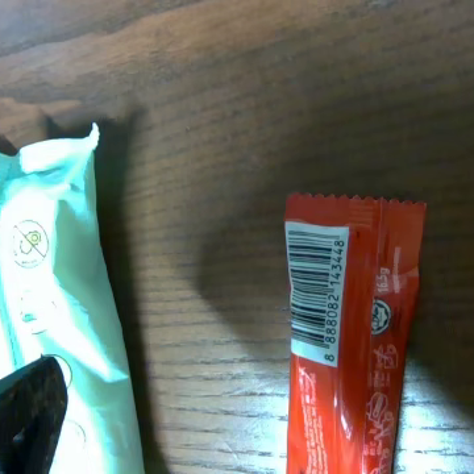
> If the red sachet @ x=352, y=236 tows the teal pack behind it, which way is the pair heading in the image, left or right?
right
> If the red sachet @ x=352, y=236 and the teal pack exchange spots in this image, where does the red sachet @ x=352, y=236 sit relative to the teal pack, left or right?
left
